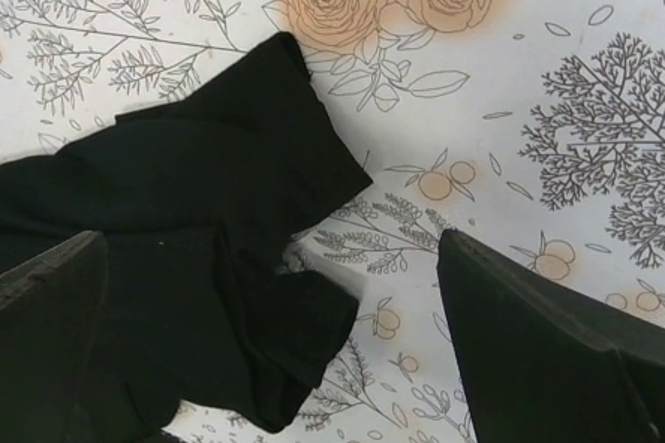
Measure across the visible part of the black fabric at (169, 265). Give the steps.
True size ≈ 13.2 cm
Endpoints: (107, 129), (237, 411)
Apparent size = √((237 − 107)² + (411 − 129)²) = 311 px
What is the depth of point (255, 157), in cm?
21.5
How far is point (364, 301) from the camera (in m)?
0.236
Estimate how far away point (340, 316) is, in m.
0.227
